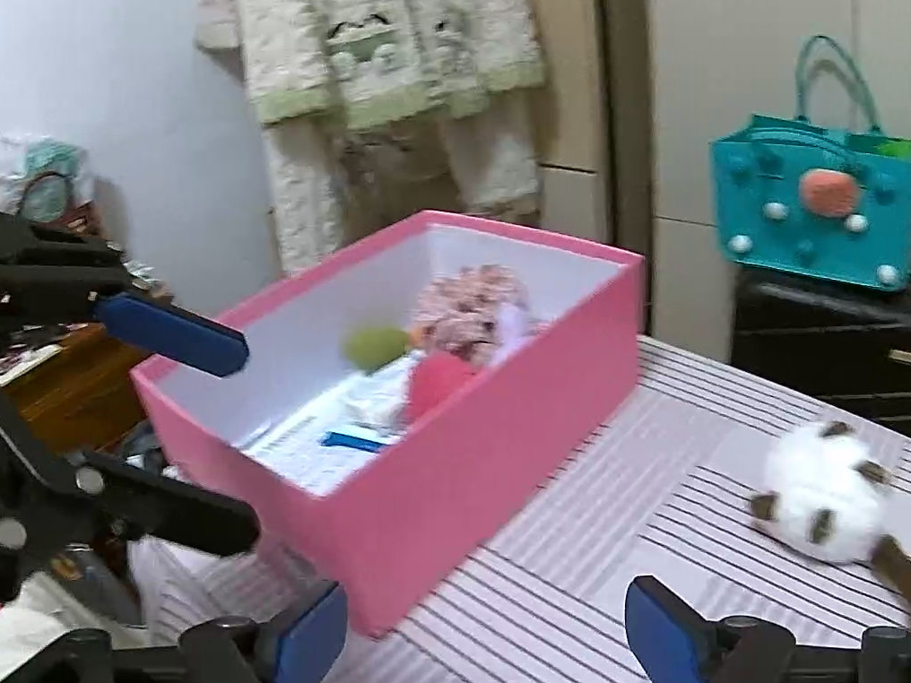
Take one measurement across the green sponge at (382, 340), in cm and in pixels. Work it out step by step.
True size ≈ 4.8 cm
Opposite edges: (348, 360), (402, 330)
Size in the image = sqrt((402 - 348)^2 + (360 - 330)^2) = 62 px
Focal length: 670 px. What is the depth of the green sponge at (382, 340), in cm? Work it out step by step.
Distance from the camera = focal length * true size / size in the image = 670 * 4.8 / 62 = 51.9 cm
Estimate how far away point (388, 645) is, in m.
0.335
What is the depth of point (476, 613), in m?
0.348
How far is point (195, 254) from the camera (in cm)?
147.1
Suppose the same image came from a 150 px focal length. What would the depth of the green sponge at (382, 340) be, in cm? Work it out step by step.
Distance from the camera = focal length * true size / size in the image = 150 * 4.8 / 62 = 11.6 cm
